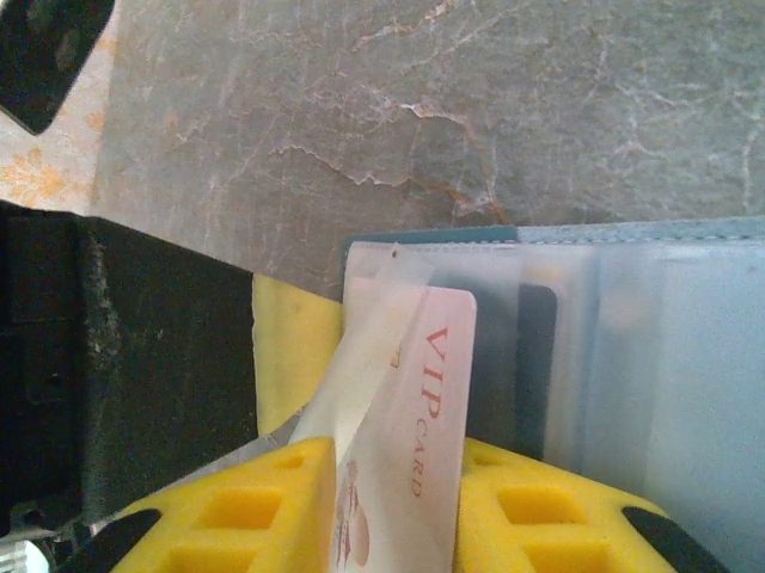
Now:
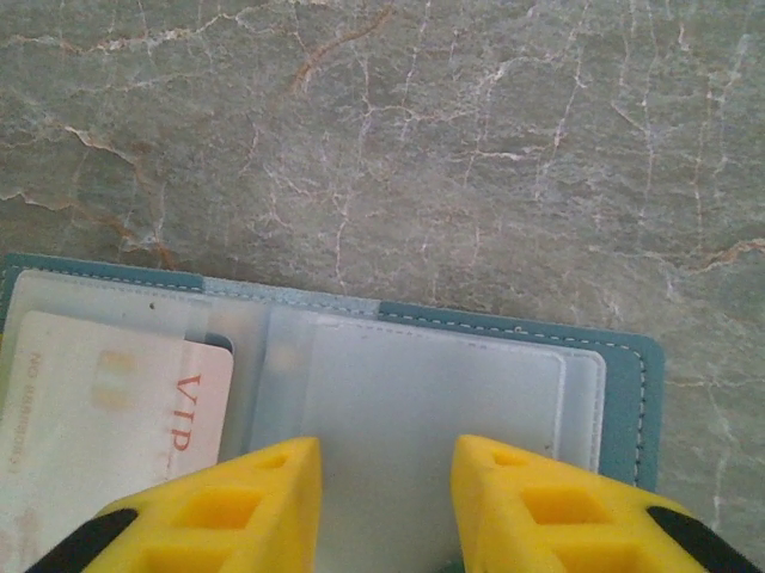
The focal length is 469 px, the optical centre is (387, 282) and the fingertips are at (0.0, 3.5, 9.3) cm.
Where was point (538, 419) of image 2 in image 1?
out of view
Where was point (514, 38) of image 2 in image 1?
out of view
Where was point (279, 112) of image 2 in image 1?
[635, 9]
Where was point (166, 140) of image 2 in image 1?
[495, 88]
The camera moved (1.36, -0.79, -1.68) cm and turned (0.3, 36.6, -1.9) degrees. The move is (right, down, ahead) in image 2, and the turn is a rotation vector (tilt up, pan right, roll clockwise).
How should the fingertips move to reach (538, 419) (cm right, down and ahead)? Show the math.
Match in image 1: out of view, so can't triangulate
Depth by eye ≈ 9.5 cm
Right of the camera = (x - centre x) × depth / focal length = (538 - 387) × 9.5 / 469 = 3.1 cm
Down from the camera = (y - centre y) × depth / focal length = (419 - 282) × 9.5 / 469 = 2.8 cm
Offset = (right, down, depth) - fingertips = (3.1, 2.8, 9.5) - (0.0, 3.5, 9.3) = (3.1, -0.7, 0.2) cm
If I closed now, would that point be between the fingertips? maybe
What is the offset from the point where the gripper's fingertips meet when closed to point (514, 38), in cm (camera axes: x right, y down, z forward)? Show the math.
Match in image 1: out of view, so can't triangulate
Depth by eye ≈ 10.4 cm
Right of the camera = (x - centre x) × depth / focal length = (514 - 387) × 10.4 / 469 = 2.8 cm
Down from the camera = (y - centre y) × depth / focal length = (38 - 282) × 10.4 / 469 = -5.4 cm
Offset = (right, down, depth) - fingertips = (2.8, -5.4, 10.4) - (0.0, 3.5, 9.3) = (2.8, -8.9, 1.1) cm
If I closed now, would that point be between the fingertips? no
